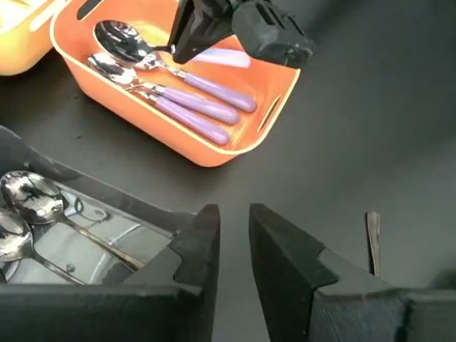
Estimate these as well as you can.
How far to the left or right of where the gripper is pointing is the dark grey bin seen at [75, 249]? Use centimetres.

Left by 12.1 centimetres

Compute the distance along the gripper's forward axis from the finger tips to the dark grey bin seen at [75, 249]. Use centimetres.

15.1 centimetres

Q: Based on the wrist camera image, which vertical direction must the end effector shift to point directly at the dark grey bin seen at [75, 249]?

Down

